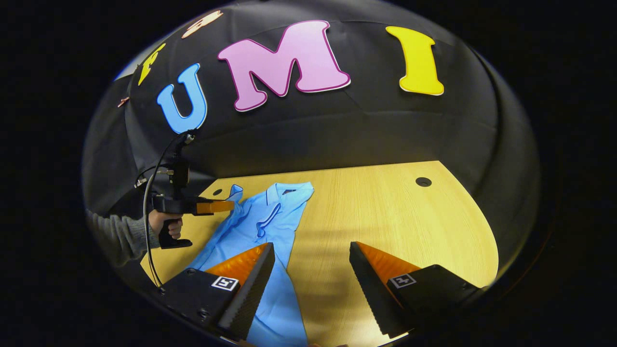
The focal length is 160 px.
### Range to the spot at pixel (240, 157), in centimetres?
59.4 centimetres.

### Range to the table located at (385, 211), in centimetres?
31.4 centimetres.

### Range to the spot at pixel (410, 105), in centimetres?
34.1 centimetres.

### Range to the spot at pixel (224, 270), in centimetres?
8.0 centimetres.

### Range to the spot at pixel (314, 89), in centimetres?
36.0 centimetres.

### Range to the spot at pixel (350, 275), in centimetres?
20.3 centimetres.

